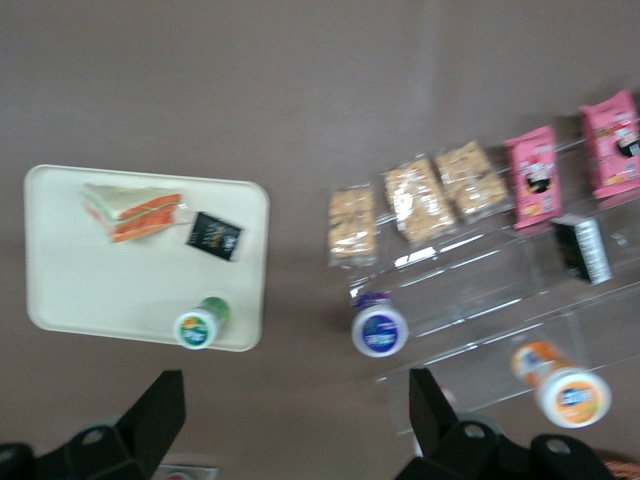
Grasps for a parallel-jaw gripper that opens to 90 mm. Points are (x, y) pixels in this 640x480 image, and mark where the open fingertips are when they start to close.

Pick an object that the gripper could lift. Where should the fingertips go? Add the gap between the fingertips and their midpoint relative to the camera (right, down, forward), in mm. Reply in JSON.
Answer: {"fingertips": [[185, 303], [221, 341]], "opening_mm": 76, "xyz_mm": [-173, 118, 550]}

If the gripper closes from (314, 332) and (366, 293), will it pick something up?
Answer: No

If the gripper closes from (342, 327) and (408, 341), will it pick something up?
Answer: Yes

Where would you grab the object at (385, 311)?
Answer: [[343, 330], [412, 317]]

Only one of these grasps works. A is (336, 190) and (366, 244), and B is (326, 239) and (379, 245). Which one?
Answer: B

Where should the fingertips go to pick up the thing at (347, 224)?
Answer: [[326, 241], [379, 236]]

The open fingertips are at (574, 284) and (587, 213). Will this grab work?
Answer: Yes

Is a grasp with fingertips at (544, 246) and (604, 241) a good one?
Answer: Yes

